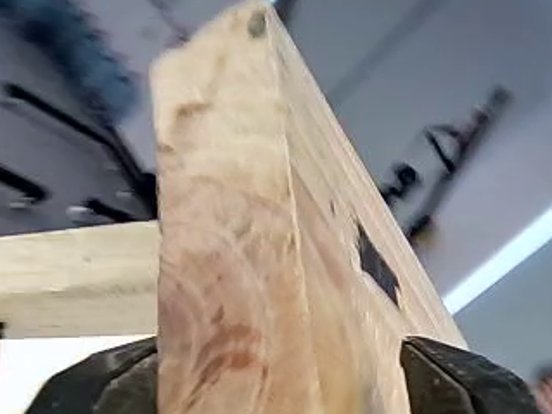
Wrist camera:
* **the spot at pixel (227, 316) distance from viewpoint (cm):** 8.3
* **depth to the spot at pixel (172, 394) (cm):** 7.9
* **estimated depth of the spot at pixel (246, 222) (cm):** 9.2
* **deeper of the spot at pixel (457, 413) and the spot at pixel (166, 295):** spot at pixel (166, 295)
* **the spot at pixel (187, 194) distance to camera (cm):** 9.9
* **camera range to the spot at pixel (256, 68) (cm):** 11.2
